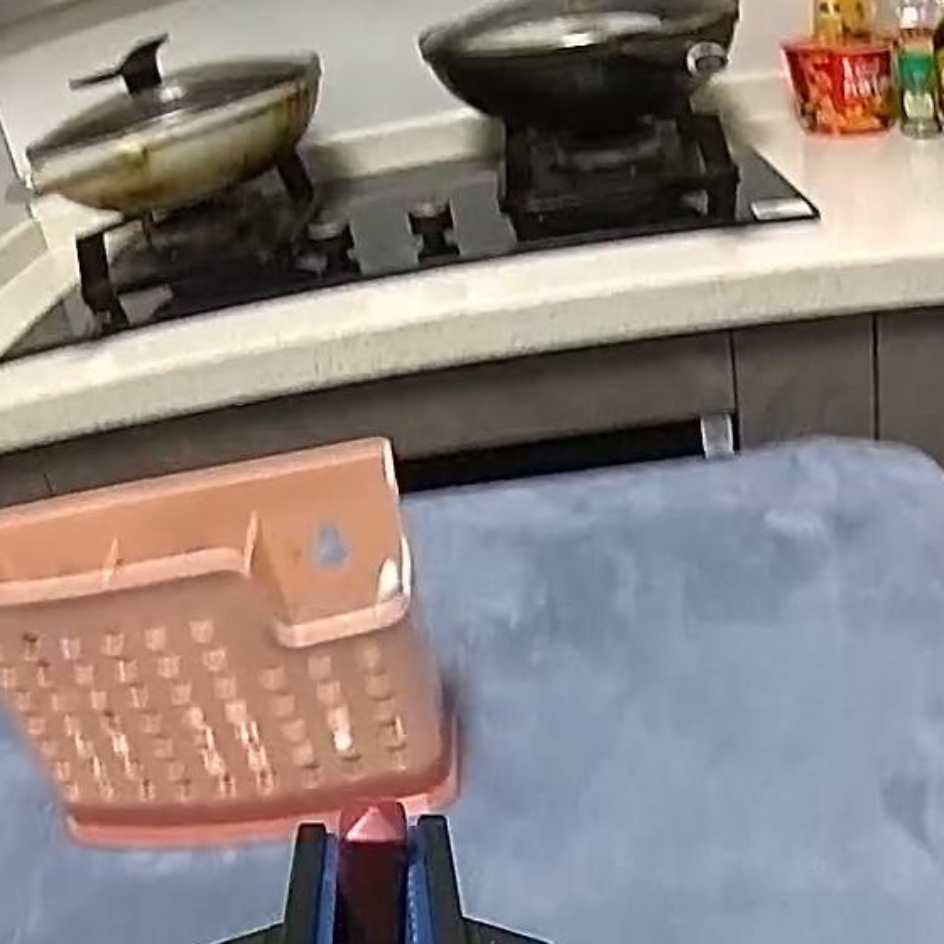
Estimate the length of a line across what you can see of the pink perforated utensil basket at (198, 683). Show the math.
Physical span ~ 16.4 cm
Edges: (160, 476), (230, 843)
Span in the image = sqrt((230 - 160)**2 + (843 - 476)**2) = 374 px
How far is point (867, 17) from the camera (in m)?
1.03
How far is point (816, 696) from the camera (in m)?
0.44
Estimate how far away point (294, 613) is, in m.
0.45
